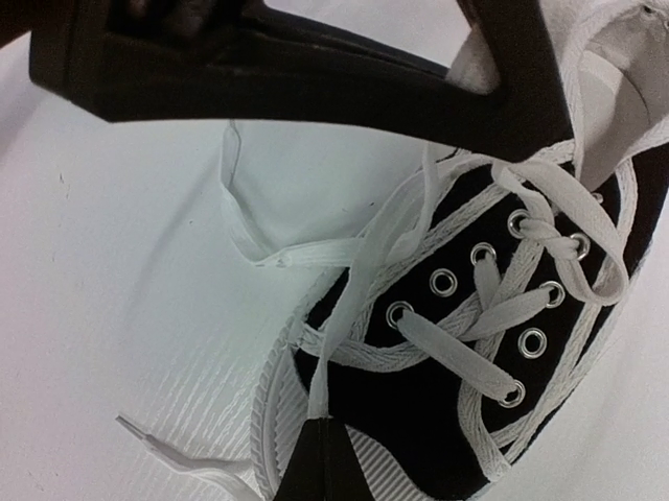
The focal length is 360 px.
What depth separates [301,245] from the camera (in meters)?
0.15

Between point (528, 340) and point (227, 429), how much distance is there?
12.3 centimetres

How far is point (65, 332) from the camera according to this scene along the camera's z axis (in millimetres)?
158

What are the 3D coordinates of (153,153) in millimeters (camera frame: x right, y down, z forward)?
(-96, -54, 177)

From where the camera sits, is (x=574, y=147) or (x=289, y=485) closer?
(x=289, y=485)

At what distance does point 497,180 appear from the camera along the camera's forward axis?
95 mm

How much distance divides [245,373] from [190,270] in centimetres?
5.3

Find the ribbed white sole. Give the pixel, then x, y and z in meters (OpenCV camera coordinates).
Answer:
(271, 416), at (-0.017, 0.052, 0.103)

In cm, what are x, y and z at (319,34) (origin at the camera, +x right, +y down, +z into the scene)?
(-0.1, -4.0, 5.8)

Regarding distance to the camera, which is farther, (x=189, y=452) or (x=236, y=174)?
(x=236, y=174)

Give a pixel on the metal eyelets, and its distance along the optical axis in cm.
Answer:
(443, 282), 10.0 cm

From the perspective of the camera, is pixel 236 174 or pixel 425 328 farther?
pixel 236 174

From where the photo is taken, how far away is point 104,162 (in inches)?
7.14

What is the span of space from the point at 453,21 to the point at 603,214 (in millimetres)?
168

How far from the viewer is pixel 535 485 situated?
0.379 feet

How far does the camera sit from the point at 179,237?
0.16 metres

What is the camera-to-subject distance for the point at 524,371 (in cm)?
8.7

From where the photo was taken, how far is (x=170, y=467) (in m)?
0.14

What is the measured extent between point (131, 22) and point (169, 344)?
5.71 inches

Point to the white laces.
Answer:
(492,313)
